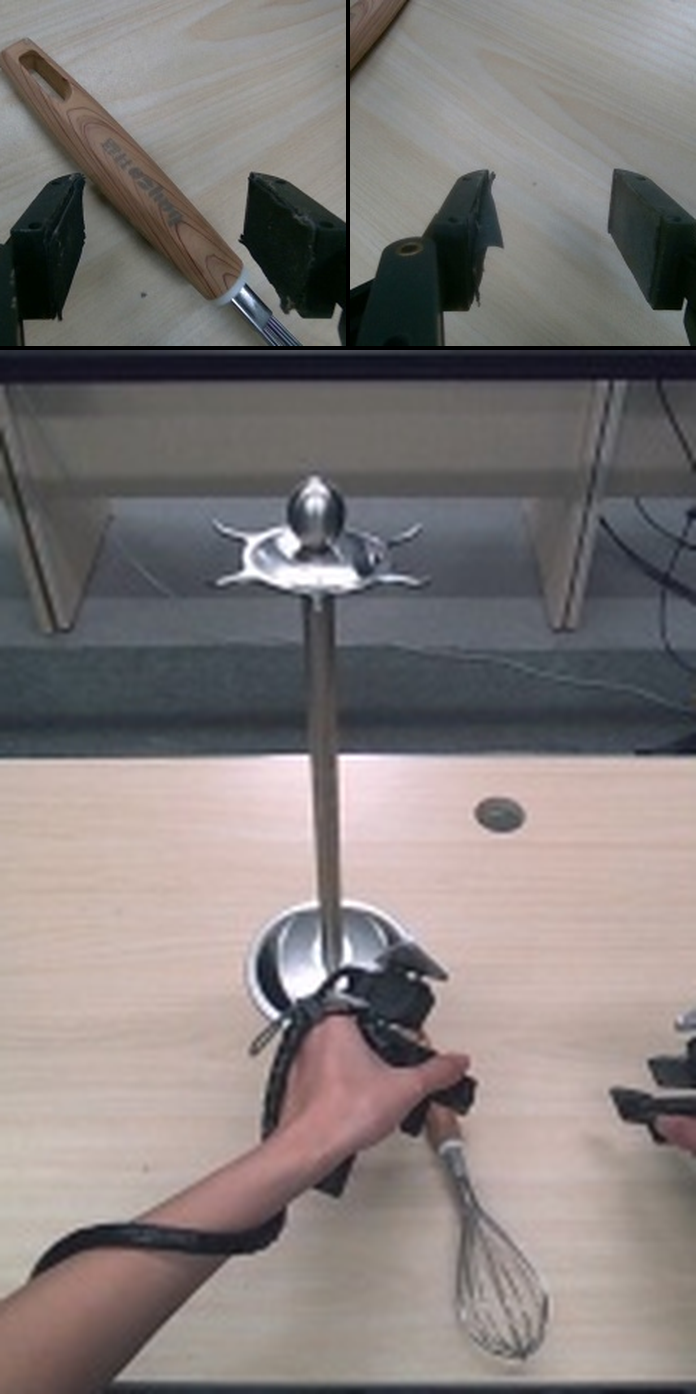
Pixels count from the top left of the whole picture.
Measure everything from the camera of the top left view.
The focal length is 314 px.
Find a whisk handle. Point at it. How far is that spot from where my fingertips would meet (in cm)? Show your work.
Where the fingertips would meet: pixel (166, 193), depth ≈ 11.4 cm
Whisk handle: pixel (134, 185), depth ≈ 11.7 cm
Ahead = object depth - fingertip depth = 11.7 - 11.4 = 0.3 cm
Right of the fingertips ≈ -1.2 cm
Down from the fingertips ≈ -0.3 cm
Distance = √(ahead² + right² + down²) = √(0.3² + (-1.2)² + (-0.3)²) = 1.3 cm
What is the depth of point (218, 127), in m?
0.151
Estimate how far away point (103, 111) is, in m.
0.122
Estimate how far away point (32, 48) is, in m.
0.120
